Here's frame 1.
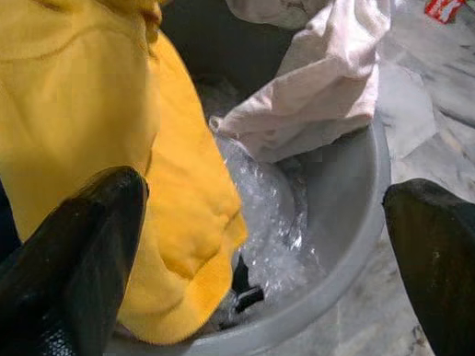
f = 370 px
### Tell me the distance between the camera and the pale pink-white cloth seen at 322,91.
11.4in

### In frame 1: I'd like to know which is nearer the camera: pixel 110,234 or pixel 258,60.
pixel 110,234

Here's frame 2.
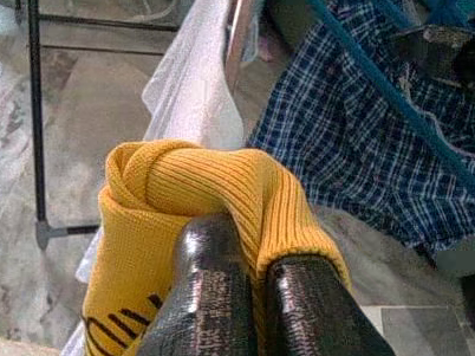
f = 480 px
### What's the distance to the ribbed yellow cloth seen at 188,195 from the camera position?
3.9in

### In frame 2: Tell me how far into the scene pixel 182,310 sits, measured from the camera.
2.5in

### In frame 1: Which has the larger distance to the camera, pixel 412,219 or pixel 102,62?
pixel 102,62

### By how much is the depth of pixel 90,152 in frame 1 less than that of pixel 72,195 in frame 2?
34.7in

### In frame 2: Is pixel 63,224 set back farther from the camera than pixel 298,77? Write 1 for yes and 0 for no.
1

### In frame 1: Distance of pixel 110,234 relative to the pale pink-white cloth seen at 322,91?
9.7in

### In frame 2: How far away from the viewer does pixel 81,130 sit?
46.2in

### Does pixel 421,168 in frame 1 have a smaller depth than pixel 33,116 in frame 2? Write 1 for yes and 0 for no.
0

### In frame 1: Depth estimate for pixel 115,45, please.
6.8in

